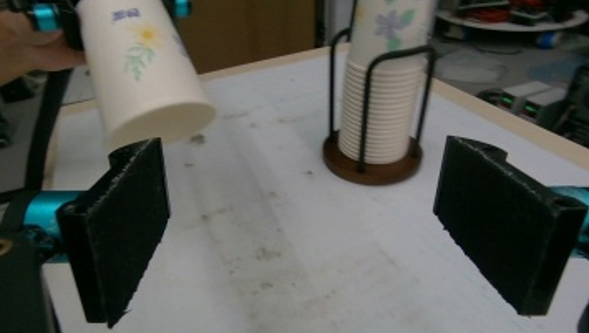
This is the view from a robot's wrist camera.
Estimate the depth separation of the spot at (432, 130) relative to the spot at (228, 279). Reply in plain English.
The distance from the camera to the spot at (432, 130) minus the distance to the spot at (228, 279) comes out to 16.7 cm.
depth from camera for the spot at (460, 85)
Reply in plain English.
Along the camera's viewing axis, the spot at (460, 85) is 208.8 cm out.
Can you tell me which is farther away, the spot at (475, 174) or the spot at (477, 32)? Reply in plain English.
For the spot at (475, 174) versus the spot at (477, 32), the deeper object is the spot at (477, 32).
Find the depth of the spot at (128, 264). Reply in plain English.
In camera coordinates, the spot at (128, 264) has a depth of 7.7 cm.
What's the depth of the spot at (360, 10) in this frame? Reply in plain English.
The distance between the lens and the spot at (360, 10) is 30.7 cm.
